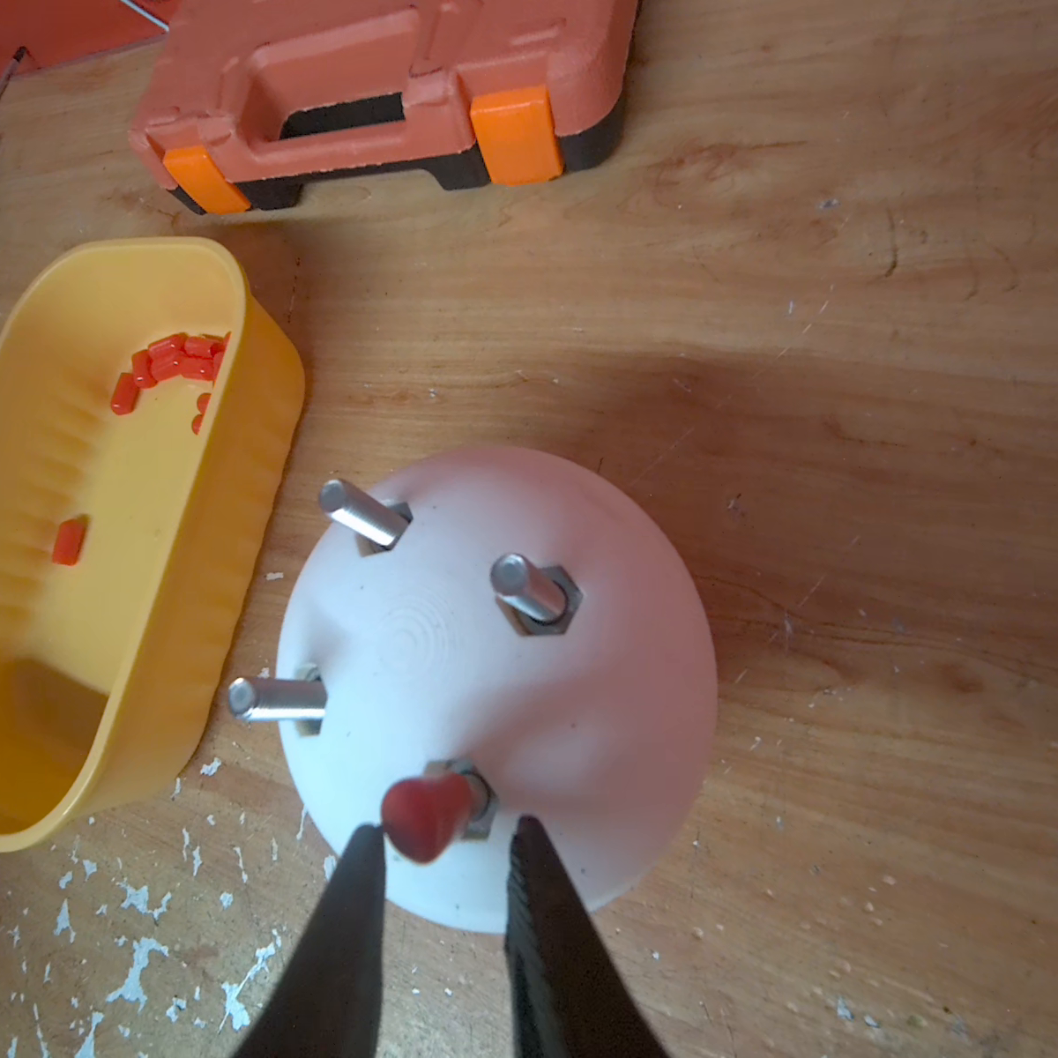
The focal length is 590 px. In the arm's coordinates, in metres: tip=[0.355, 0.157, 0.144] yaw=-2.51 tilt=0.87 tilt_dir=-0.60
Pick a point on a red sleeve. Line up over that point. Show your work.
Red sleeve: at (425, 813)
Where the gripper would land: (472, 845)
Error right in the image: about 0.001 m
Error up in the image: about 0.007 m
Image right, in the arm's axes = (cos(yaw), sin(yaw)) = (cos(-2.51), sin(-2.51)) = (-0.807, -0.590)
Image up, in the arm's axes = (-sin(yaw), cos(yaw)) = (0.590, -0.807)
Move = error right * image right + error up * image up = 0.001 * (-0.807, -0.590) + 0.007 * (0.590, -0.807) = (0.003, -0.006) m
New position = tip + move = (0.355, 0.157) + (0.003, -0.006) = (0.358, 0.151) m
Length of the move = sqrt(0.003^2 + (-0.006)^2) = 0.007 m
Lined up before the move (within 0.02 m)? 0.007 < 0.02, so yes
